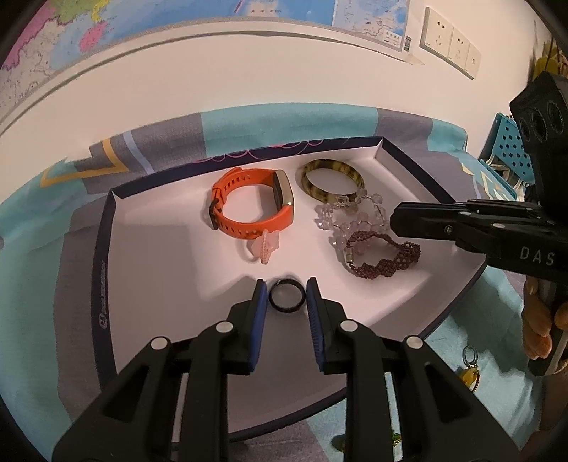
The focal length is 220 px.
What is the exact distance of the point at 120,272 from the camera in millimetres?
120

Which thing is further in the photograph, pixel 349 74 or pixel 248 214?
pixel 349 74

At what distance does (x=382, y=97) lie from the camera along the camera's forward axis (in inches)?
10.99

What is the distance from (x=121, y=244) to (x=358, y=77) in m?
0.345

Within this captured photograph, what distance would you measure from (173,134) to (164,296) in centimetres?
17.2

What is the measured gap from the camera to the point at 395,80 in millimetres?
260

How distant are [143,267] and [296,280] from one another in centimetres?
10.9

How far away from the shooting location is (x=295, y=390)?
94mm

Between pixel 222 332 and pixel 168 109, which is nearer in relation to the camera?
pixel 222 332

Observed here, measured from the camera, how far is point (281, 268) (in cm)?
14.2

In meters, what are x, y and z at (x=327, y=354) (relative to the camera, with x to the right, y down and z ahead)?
(0.015, 0.045, 0.068)

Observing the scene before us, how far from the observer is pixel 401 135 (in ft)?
1.059

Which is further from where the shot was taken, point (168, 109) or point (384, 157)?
point (384, 157)

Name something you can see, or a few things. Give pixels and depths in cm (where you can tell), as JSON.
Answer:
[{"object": "tortoiseshell bangle", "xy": [332, 178]}, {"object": "yellow keychain", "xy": [469, 370]}, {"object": "dark red beaded bracelet", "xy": [383, 256]}, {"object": "pink butterfly charm", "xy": [266, 243], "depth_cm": 14.4}, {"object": "black ring", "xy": [287, 300]}, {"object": "blue perforated rack", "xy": [508, 153]}]

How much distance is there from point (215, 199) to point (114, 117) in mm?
177

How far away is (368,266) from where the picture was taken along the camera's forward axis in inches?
5.74

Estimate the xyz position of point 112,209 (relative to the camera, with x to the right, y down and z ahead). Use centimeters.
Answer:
(-14.1, -1.6, 13.5)

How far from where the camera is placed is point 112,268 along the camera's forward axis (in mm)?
113
